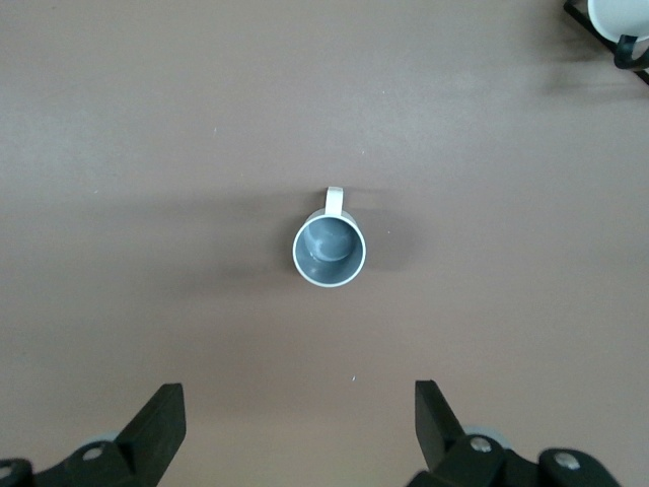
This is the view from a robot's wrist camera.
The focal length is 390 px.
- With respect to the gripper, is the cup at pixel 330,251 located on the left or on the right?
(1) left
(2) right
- (2)
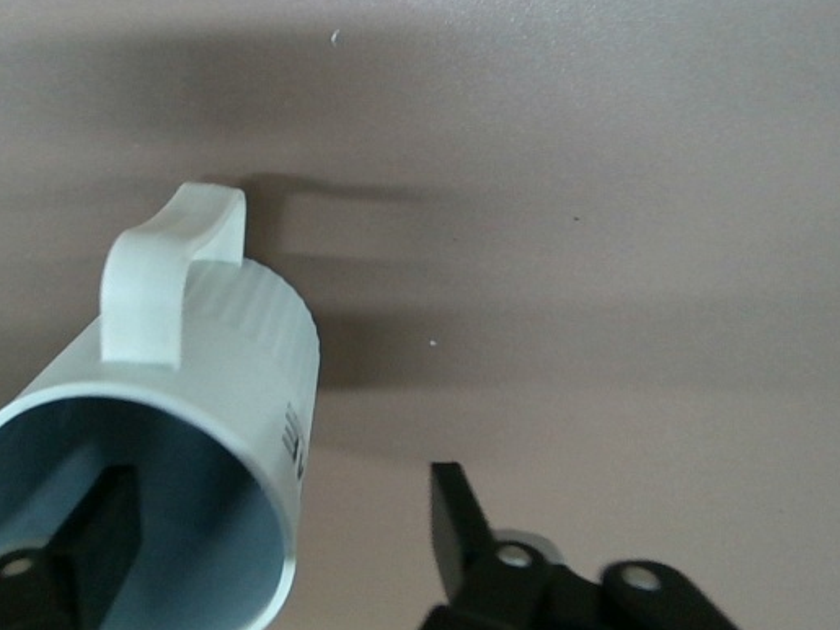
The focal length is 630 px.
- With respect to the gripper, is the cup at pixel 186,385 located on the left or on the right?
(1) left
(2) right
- (1)
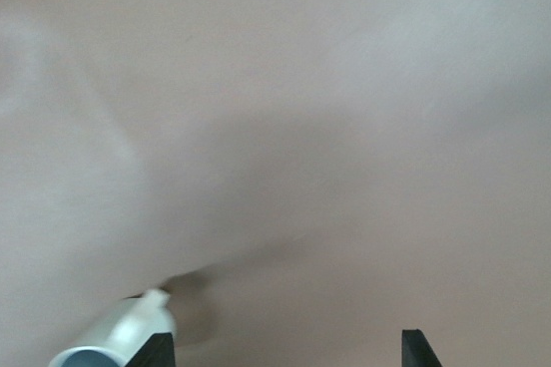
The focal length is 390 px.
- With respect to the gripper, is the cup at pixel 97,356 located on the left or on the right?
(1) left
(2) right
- (1)
